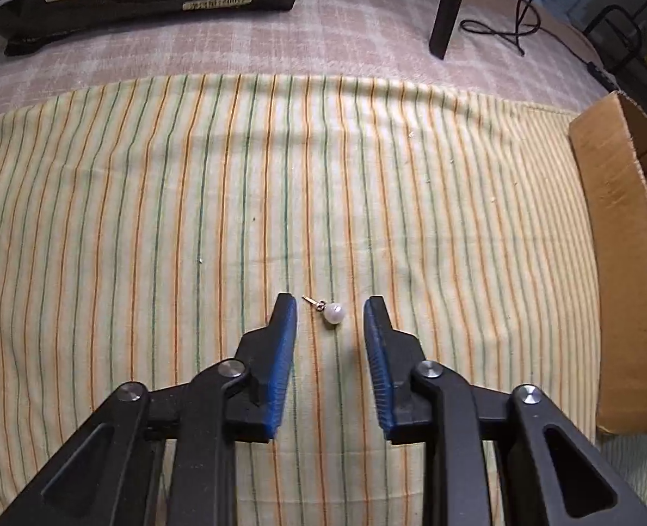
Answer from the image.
Measured from the camera, the point at <345, 156> is 0.159 m away.
Of the point at <199, 209> and the point at <590, 250>, the more distant from the viewpoint is the point at <590, 250>.
Weighing the point at <302, 397> against the point at <362, 153> for camera distance, the nearer is the point at <302, 397>.
